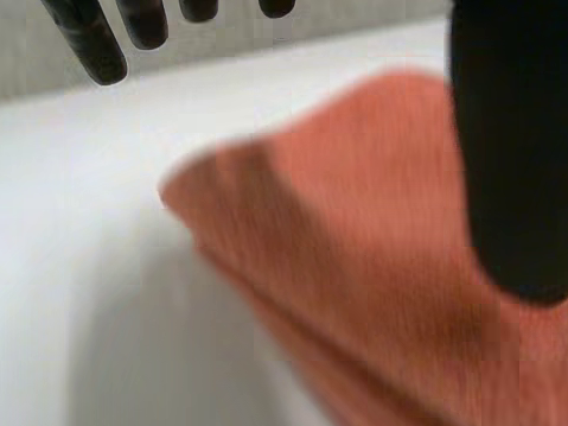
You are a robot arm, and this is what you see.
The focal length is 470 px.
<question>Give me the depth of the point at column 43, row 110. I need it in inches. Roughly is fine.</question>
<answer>~21 inches</answer>
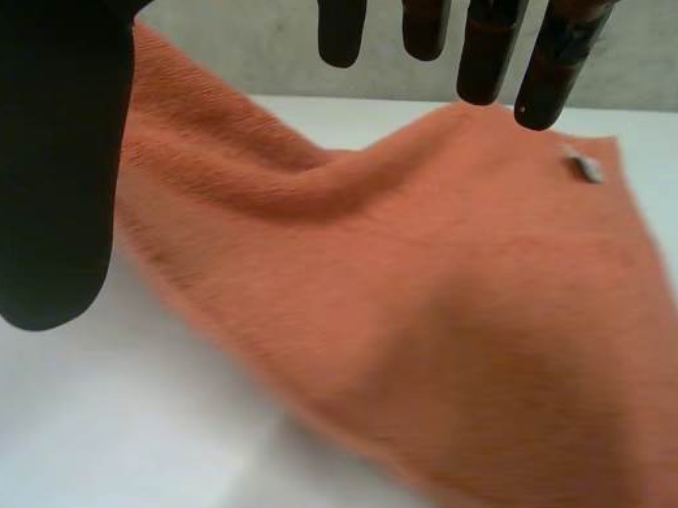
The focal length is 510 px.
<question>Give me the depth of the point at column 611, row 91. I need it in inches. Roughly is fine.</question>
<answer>~24 inches</answer>
